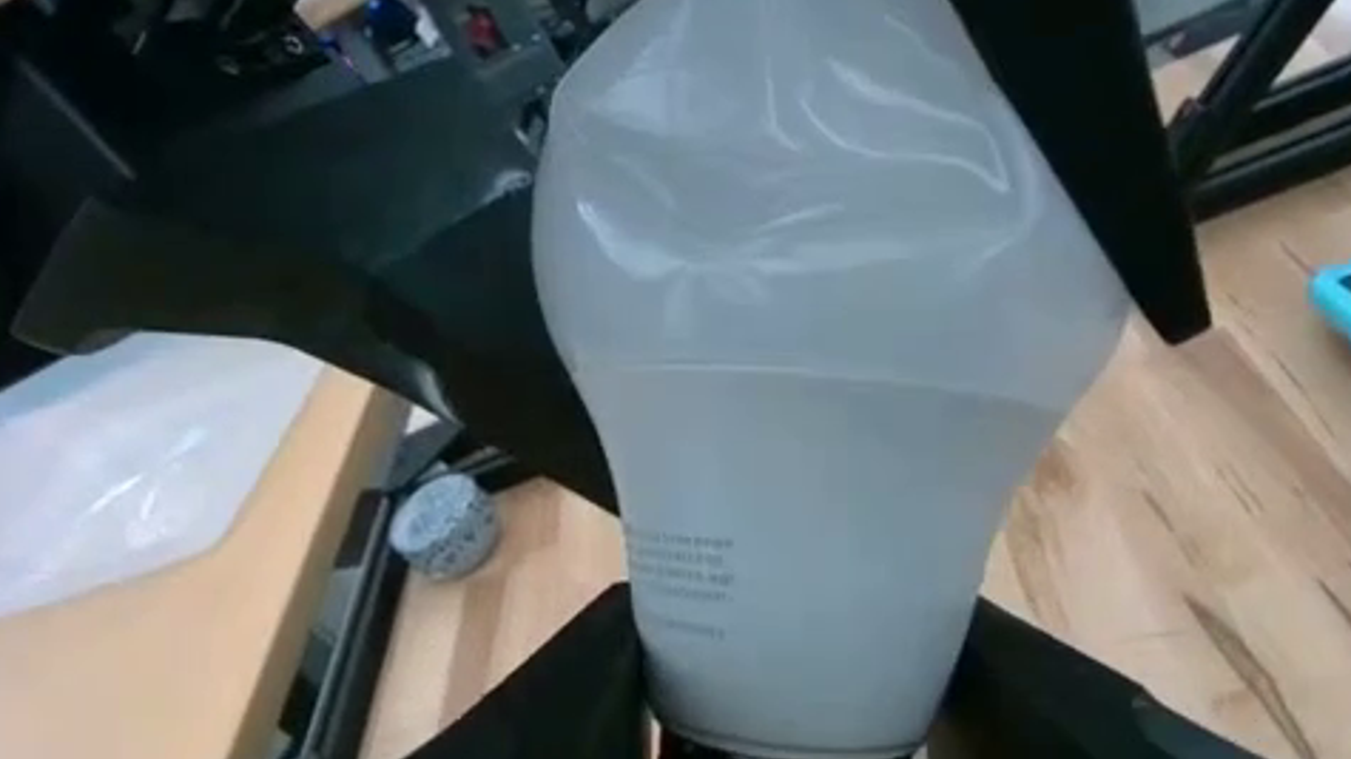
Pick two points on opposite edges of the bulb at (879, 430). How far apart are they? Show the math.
True span: about 4.2 cm
Edges: (615, 483), (1081, 391)
Span in the image = sqrt((1081 - 615)^2 + (483 - 391)^2) = 475 px
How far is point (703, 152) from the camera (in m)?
0.074
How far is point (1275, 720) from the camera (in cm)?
31.1
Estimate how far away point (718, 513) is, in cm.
7.9
